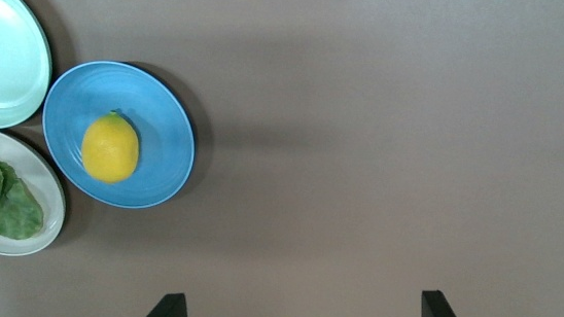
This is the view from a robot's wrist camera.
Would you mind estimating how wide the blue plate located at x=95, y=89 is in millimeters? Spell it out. One hundred ninety-nine millimetres
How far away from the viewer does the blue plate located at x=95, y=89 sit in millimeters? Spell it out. Five hundred four millimetres
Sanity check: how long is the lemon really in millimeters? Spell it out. Eighty-seven millimetres
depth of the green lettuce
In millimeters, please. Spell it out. Five hundred sixty-three millimetres
